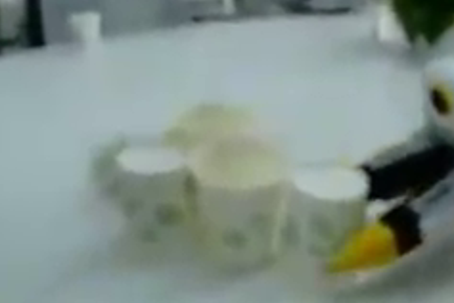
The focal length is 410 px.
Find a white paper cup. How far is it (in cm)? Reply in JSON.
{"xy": [326, 200], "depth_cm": 25.6}
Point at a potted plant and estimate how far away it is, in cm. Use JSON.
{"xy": [437, 2], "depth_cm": 80.4}
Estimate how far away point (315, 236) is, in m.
0.269
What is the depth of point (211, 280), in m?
0.293
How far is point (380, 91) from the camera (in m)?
0.706
